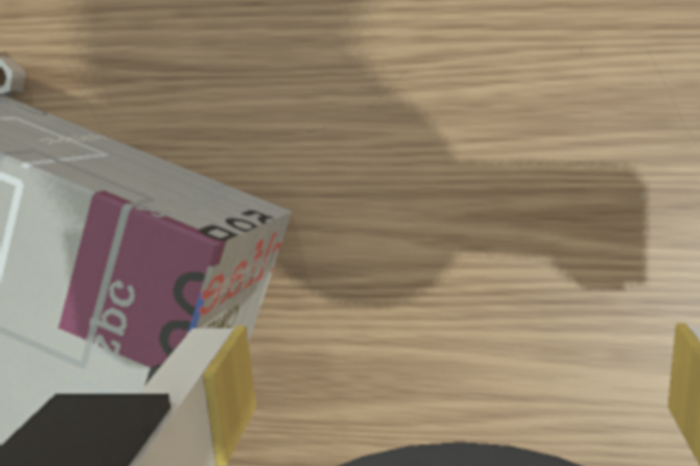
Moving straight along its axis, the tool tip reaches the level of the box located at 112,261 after 13 millimeters.
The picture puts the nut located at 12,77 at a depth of 177 millimeters.
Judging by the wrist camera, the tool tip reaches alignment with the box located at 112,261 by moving up.
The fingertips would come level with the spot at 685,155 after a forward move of 44 millimeters.
